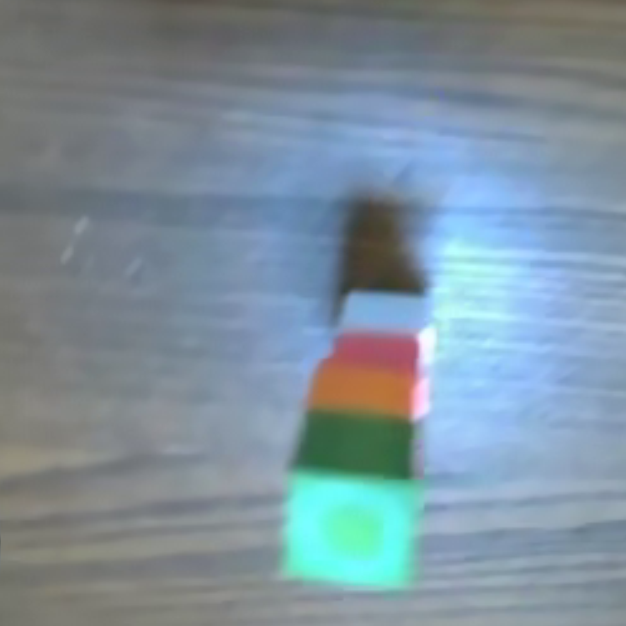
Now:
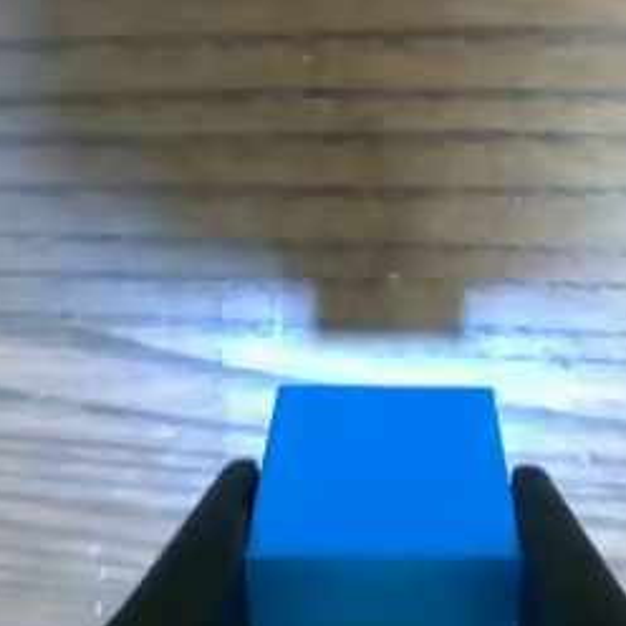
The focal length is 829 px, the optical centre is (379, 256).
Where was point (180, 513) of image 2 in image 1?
[295, 85]
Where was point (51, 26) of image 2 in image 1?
out of view
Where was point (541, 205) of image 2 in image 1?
out of view
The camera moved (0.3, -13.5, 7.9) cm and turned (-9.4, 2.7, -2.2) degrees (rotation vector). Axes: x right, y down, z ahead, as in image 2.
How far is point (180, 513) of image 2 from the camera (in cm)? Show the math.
Same point in image 1: (295, 85)
Lens distortion: small
With the camera's turn undone = (295, 85) rotated by (9.4, -2.7, 2.2) degrees = (260, -69)
Parallax in y = -69 − 513 = -582 px
Pixels from centre = -69 − 256 = -325 px
Depth = (focal length × move down − pixels from centre × move ahead) / parallax = (829 × (-13.5) − (-325) × 7.9) / (-582) = (-11191.5 − (-2567.5)) / (-582) = -8624 / (-582) = 14.8 cm
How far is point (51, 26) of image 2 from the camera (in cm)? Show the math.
Same point in image 1: out of view, so can't triangulate
Estimated depth ≈ 11.3 cm
